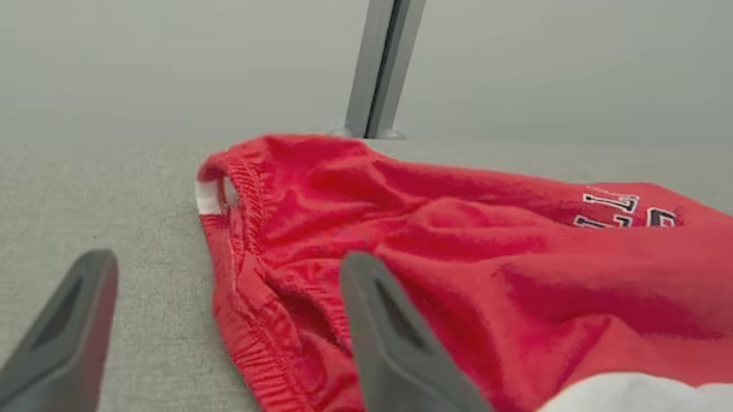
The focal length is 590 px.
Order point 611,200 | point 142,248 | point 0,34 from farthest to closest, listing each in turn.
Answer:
point 0,34
point 611,200
point 142,248

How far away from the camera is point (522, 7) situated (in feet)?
2.446

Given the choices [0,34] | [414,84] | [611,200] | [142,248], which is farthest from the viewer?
[414,84]

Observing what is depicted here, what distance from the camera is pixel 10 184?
311 millimetres

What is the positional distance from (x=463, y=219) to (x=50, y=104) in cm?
57.0

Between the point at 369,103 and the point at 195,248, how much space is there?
1.664ft

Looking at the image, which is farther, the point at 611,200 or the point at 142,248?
the point at 611,200

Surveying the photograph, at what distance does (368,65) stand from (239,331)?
560mm

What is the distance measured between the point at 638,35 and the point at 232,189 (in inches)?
26.84

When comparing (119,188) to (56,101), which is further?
(56,101)

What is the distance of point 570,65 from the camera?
0.804m

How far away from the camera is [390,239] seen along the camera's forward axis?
270mm

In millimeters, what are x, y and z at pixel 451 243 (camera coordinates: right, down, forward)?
(34, 16, 256)

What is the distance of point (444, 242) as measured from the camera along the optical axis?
256mm

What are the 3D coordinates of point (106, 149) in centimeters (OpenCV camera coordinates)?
(-17.6, -3.9, 37.9)

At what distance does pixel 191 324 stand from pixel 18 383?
0.178 metres

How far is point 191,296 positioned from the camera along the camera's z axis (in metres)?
0.254

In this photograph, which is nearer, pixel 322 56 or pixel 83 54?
pixel 83 54

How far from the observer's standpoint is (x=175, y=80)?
26.44 inches

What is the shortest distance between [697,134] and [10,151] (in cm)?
88.4

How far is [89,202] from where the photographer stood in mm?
306

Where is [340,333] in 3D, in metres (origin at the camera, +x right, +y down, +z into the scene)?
(-0.010, 0.047, 0.216)

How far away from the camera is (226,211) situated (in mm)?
295
